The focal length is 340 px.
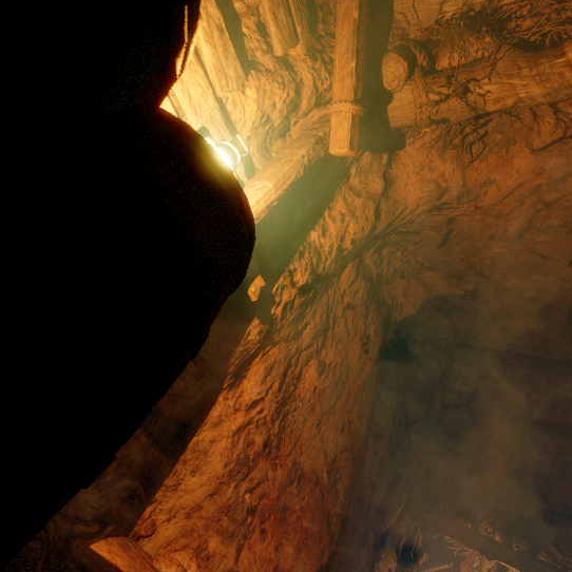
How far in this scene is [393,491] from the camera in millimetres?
7413

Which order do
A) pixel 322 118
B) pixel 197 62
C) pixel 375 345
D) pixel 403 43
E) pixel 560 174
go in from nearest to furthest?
pixel 197 62
pixel 322 118
pixel 403 43
pixel 560 174
pixel 375 345

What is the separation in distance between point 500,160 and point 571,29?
1146mm

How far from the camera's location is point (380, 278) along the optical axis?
4.93 metres

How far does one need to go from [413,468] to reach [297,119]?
26.7 feet

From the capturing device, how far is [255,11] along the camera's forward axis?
232 centimetres

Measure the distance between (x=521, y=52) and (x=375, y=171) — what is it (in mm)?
1577

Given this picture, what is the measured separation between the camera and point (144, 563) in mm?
2261

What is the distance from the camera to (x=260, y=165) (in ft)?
8.58

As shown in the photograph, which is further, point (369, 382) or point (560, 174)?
point (369, 382)

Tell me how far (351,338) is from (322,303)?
2.96ft

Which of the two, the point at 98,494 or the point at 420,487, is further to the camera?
the point at 420,487

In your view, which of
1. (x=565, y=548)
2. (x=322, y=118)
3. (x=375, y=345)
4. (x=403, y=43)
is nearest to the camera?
(x=322, y=118)

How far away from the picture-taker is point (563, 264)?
4018mm

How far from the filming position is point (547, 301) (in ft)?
14.8

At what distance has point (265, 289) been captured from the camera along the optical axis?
9.58 feet

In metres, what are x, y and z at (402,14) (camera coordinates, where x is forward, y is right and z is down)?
(2.88, 1.03, -2.38)

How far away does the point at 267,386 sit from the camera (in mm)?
3449

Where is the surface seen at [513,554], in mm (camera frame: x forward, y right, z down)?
(6780, 4715, 5552)

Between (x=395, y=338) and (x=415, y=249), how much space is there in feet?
9.66

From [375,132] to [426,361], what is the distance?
17.4 ft

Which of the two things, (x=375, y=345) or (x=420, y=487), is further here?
(x=420, y=487)

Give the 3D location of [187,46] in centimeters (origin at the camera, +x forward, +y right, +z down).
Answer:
(66, -19, -46)
